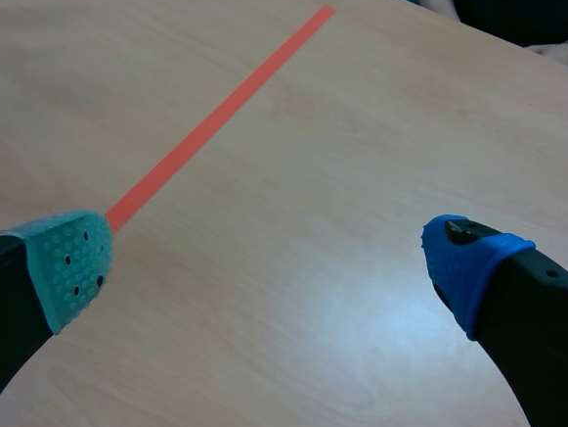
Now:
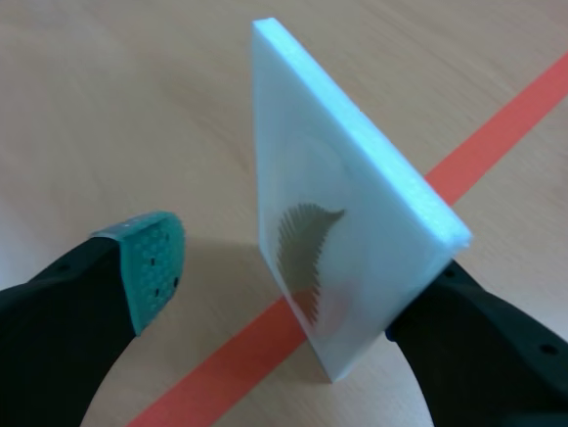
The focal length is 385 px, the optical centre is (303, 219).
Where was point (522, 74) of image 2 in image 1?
[256, 61]
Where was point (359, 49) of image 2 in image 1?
[163, 61]
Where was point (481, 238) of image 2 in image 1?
[233, 141]
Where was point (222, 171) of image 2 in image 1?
[95, 136]
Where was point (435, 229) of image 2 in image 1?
moved
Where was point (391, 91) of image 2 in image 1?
[184, 81]
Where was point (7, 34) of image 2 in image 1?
out of view
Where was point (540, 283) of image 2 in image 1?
[261, 154]
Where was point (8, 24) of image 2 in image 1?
out of view
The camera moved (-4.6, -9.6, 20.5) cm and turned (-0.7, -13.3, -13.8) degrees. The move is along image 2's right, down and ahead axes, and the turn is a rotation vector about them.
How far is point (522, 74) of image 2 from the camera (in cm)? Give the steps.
Match in image 1: (256, 61)
Lens distortion: small
Without the rotation = (256, 61) rotated by (0.7, 13.3, 13.8) degrees = (385, 58)
Parallax in x = 385 - 522 = -137 px
Pixels from centre = 385 - 303 = 82 px
Depth = (focal length * move right - pixels from centre * move ahead) / parallax = (385 * (-4.6) - 82 * 20.5) / (-137) = (-1771 - 1681) / (-137) = -3452 / (-137) = 25.2 cm
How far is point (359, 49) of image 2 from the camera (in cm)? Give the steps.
Match in image 1: (163, 61)
Lens distortion: small
Without the rotation = (163, 61) rotated by (0.7, 13.3, 13.8) degrees = (296, 45)
Parallax in x = 296 - 359 = -63 px
Pixels from centre = 296 - 303 = -7 px
Depth = (focal length * move right - pixels from centre * move ahead) / parallax = (385 * (-4.6) - (-7) * 20.5) / (-63) = (-1771 - (-143.5)) / (-63) = -1627.5 / (-63) = 25.8 cm
